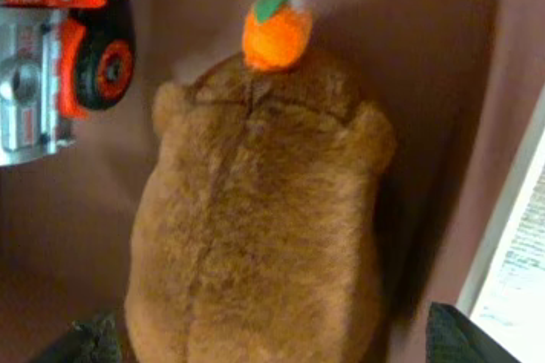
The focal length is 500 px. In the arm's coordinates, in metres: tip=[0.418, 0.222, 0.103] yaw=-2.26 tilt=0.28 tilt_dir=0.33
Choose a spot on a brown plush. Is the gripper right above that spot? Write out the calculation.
Brown plush: at (254, 297)
Spot straight below the gripper: (294, 245)
Offset right in the image ≈ -0.009 m
Offset up in the image ≈ -0.013 m
Image right, in the arm's axes = (cos(yaw), sin(yaw)) = (cos(-2.26), sin(-2.26)) = (-0.636, -0.772)
Image up, in the arm's axes = (-sin(yaw), cos(yaw)) = (0.772, -0.636)
Move = offset right × image right + offset up × image up = -0.009 × (-0.636, -0.772) + (-0.013) × (0.772, -0.636) = (-0.004, 0.015) m
Goal = tip + move = (0.418, 0.222) + (-0.004, 0.015) = (0.414, 0.237) m
Length of the move = √((-0.004)² + 0.015²) = 0.016 m
Lined up (within 0.02 m)? 0.016 < 0.02, so yes
